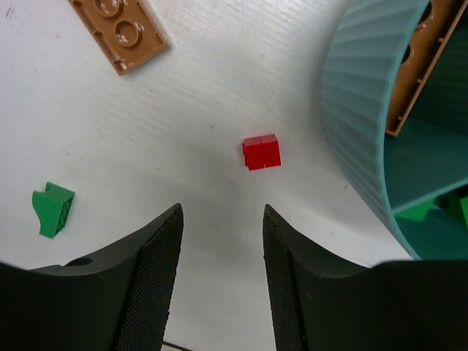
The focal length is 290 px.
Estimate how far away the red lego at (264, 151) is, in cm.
17.4
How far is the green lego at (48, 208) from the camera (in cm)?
19.9
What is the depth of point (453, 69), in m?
0.114
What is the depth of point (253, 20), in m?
0.155
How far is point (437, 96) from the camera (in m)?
0.120
